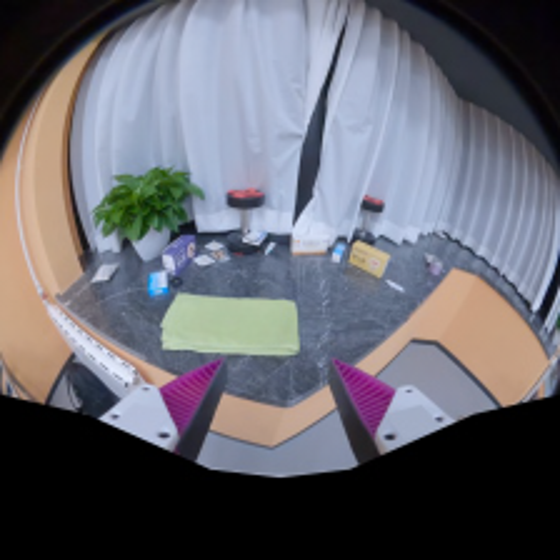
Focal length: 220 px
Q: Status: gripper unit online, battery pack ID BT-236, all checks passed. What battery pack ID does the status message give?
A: BT-236
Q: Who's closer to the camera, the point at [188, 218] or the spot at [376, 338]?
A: spot at [376, 338]
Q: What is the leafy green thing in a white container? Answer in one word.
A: Plant
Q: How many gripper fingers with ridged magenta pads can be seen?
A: Two fingers
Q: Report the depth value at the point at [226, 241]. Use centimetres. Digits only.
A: 103.1
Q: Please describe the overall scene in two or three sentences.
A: A wide fisheye view shows a dark, marbled surface with a folded green cloth, a leafy plant and various small boxes and other items on it. Pale curtains hang behind it, and light wood-coloured edging runs around parts of the area. Two gripper fingers reach in from the bottom of the view.
